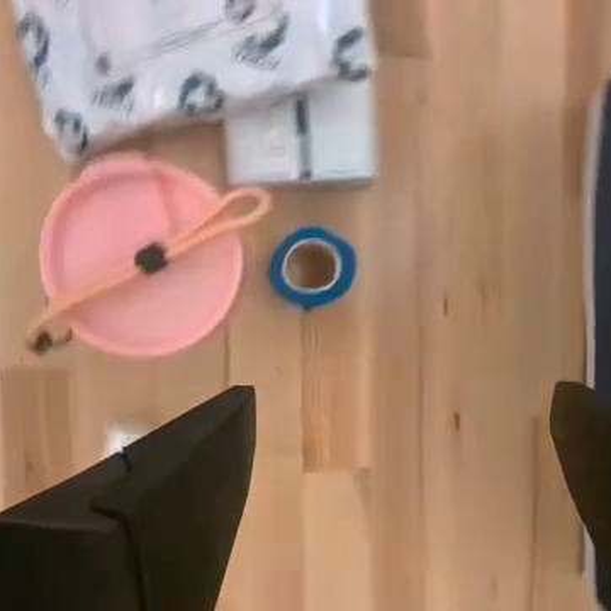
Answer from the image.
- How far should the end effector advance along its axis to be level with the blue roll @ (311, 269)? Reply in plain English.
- Along the tool axis, the blue roll @ (311, 269) sits beyond the tool tip by 0.205 m.
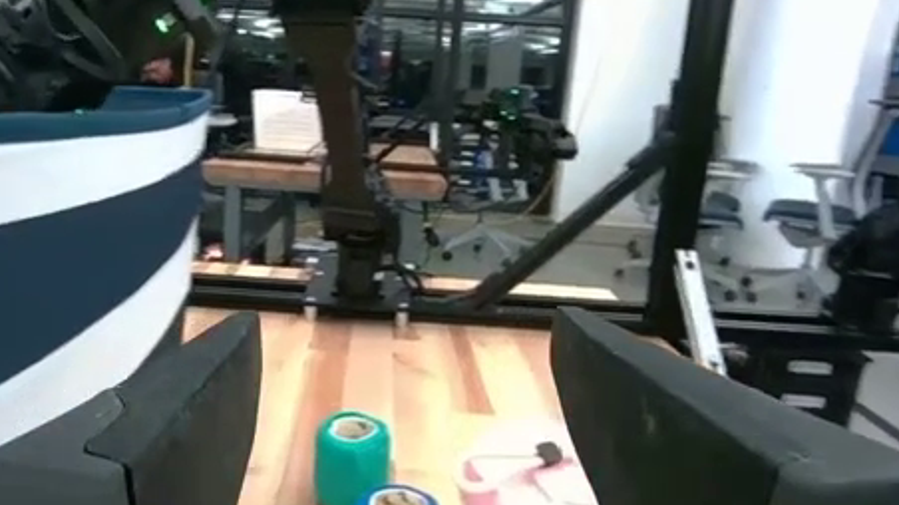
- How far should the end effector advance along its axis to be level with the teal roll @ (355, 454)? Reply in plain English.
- Along the tool axis, the teal roll @ (355, 454) sits beyond the tool tip by 0.241 m.
